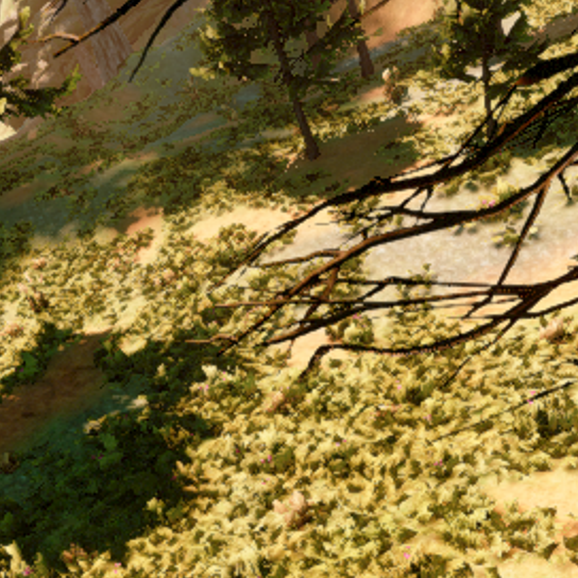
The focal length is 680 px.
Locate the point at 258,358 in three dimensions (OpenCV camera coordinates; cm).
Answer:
(-55, 126, 1180)

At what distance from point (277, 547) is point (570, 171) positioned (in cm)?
863

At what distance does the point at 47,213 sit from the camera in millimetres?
19449

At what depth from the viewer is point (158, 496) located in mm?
8337

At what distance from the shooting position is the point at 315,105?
21.5 m

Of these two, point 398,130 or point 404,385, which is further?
point 398,130

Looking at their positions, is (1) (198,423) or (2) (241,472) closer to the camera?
(2) (241,472)

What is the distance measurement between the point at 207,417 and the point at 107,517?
8.09ft

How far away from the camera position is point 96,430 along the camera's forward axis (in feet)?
34.7

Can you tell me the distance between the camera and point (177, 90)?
3113 cm

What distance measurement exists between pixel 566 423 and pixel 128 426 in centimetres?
620

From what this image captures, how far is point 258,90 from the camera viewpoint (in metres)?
27.9

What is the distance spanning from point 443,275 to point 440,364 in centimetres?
239

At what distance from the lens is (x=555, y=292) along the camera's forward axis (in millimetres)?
10830

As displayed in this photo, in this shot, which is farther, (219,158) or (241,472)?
(219,158)

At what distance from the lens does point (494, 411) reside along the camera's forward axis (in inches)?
341

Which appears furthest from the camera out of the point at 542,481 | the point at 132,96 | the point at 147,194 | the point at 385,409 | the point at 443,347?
the point at 132,96

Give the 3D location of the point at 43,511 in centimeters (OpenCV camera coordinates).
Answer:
(-341, 306, 878)

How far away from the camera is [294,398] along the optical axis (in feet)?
33.7

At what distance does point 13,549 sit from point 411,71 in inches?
718

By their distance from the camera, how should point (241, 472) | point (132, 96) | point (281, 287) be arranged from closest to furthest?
point (241, 472) < point (281, 287) < point (132, 96)

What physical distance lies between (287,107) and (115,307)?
1035 cm

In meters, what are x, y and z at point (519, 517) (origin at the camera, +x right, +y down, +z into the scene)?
(2.36, 2.36, 6.83)
